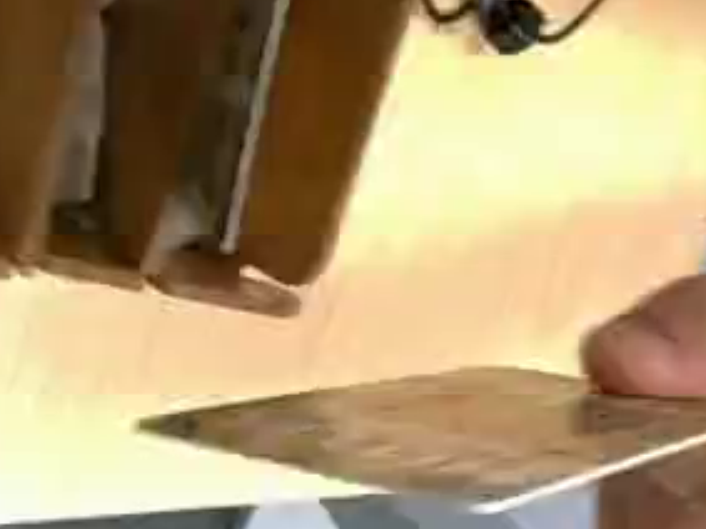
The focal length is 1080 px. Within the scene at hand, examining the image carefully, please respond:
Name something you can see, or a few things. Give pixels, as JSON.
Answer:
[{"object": "card", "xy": [457, 435]}]

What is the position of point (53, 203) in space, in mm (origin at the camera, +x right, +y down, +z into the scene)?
(-64, -13, 235)

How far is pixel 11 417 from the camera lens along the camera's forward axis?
36.1cm

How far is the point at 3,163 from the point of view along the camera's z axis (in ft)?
0.734

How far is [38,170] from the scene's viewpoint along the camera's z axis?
212 mm

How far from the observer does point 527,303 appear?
1.780 feet

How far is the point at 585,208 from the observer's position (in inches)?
21.37

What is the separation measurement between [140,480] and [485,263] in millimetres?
191

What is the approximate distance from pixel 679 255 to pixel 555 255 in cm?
12.6

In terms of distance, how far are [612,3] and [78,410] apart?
295 mm

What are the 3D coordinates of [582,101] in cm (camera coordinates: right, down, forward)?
(10.7, -7.6, 50.5)

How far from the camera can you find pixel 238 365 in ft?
1.391

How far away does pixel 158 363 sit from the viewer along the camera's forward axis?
39.6 centimetres

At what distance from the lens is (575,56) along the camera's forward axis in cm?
48.7
